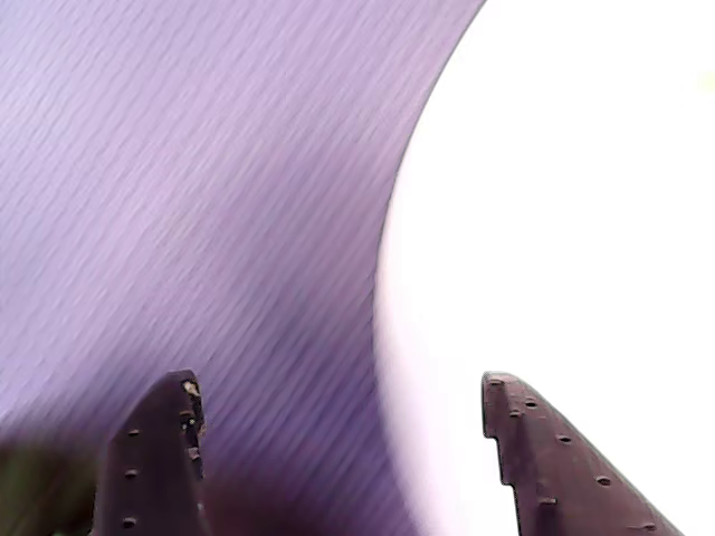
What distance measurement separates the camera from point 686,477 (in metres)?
0.183

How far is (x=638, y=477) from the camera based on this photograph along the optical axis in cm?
18.8

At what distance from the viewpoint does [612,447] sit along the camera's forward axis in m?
0.193

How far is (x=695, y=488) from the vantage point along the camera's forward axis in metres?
0.180

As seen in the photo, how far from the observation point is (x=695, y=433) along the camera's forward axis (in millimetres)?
186

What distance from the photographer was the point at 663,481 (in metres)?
0.185

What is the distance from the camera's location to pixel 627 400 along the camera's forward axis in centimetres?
19.5

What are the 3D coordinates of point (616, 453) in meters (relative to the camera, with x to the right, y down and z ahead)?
(0.074, 0.066, 0.192)

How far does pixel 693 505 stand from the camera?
0.586 ft

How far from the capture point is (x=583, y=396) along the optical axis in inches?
7.82

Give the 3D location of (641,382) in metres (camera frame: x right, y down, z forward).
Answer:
(0.083, 0.041, 0.195)
